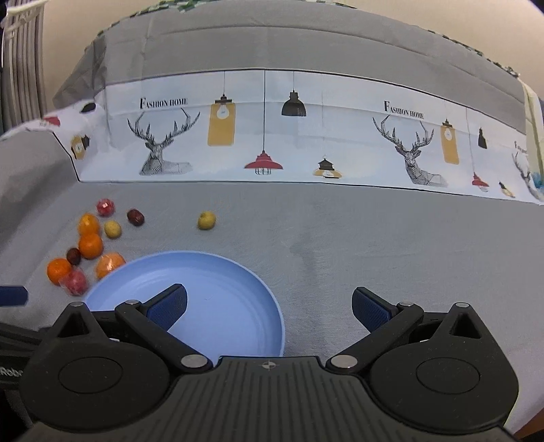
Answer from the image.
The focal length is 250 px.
Say which is nearer to the lens: point [146, 81] or point [237, 221].
A. point [237, 221] B. point [146, 81]
A.
Depth ordering question: point [304, 346] in front of point [221, 153] relative to the camera?
A. No B. Yes
B.
Is point [92, 72] in excess of 10 inches from the lens?
A. Yes B. No
A.
Please report the distance between the lens and point [262, 39].
A. 19.6 inches B. 9.8 inches
A.
